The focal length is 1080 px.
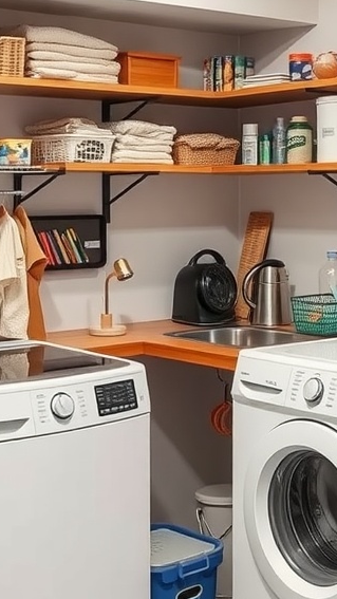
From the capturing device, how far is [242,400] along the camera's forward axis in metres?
3.21

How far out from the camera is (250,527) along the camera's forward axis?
3.15 m

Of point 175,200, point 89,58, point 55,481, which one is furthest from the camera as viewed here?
point 175,200

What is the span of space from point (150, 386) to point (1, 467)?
1542 mm

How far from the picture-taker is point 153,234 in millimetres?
4276

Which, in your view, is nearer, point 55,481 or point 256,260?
point 55,481

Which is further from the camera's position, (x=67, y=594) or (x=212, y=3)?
(x=212, y=3)

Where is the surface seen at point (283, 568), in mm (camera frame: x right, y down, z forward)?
(328, 766, 3071)

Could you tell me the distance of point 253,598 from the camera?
3183mm

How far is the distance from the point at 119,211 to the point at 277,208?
675mm

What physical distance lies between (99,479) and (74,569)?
0.25m

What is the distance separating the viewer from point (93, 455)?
2973mm

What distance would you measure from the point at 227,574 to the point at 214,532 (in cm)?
19

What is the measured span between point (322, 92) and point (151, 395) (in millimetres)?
1366

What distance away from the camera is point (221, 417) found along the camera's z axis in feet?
13.6

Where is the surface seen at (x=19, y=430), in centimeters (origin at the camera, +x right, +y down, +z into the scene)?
(-39, 34, 283)

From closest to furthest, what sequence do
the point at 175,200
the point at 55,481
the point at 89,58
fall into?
the point at 55,481 → the point at 89,58 → the point at 175,200

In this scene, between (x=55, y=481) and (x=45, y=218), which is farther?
(x=45, y=218)

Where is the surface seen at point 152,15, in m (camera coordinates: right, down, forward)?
(-0.06, -1.03, 3.90)

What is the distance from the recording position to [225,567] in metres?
4.04

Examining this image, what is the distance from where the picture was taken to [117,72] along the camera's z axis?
3.73m

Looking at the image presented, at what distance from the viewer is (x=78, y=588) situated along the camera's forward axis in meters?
2.96

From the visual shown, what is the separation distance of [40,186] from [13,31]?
21.0 inches
